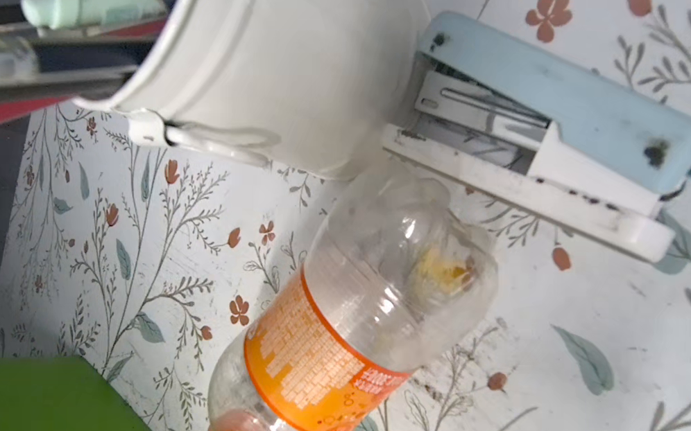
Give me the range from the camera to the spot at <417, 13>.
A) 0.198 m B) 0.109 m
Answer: A
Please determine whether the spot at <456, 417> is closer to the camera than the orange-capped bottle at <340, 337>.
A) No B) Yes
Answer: A
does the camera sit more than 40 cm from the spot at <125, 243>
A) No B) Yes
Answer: A
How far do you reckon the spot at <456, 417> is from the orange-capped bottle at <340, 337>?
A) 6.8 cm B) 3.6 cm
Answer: A
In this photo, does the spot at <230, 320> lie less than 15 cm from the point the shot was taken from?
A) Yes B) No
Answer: B
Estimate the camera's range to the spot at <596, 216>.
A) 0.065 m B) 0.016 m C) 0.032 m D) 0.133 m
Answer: D
